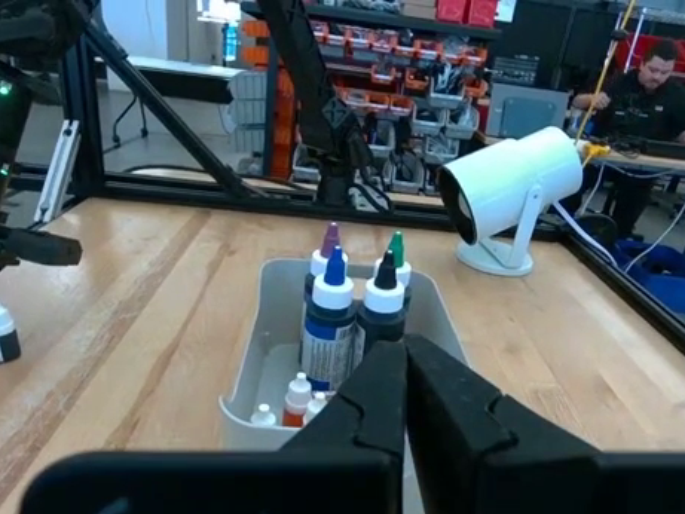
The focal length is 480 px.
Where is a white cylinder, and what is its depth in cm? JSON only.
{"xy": [488, 180], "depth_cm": 56.5}
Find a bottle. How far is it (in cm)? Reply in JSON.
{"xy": [329, 318], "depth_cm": 32.6}
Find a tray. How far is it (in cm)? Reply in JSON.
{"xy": [269, 364], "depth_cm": 39.3}
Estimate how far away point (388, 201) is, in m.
0.748
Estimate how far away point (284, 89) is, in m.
2.477
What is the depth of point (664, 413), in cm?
40.0
